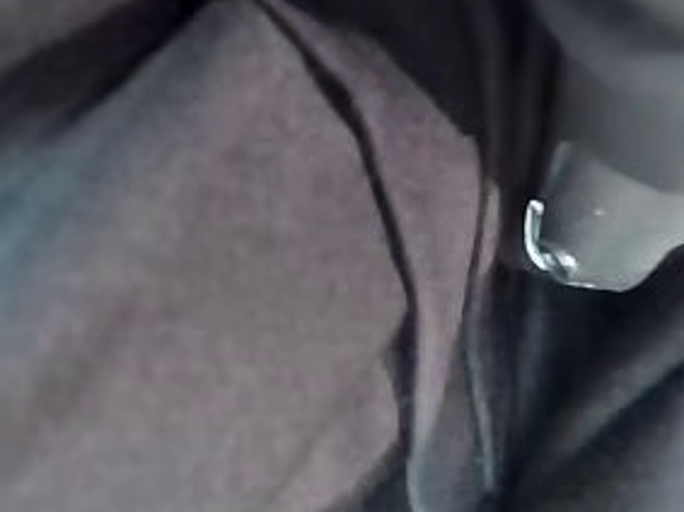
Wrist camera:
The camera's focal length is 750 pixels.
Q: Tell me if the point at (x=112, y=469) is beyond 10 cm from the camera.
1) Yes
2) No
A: 2)
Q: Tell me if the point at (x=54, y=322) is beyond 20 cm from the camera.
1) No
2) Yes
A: 1)
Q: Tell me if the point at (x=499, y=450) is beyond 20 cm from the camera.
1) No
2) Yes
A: 1)
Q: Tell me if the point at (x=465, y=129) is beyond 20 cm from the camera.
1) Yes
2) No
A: 2)
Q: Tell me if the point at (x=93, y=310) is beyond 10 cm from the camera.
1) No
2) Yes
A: 1)
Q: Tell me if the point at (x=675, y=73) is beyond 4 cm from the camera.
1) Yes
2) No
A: 1)
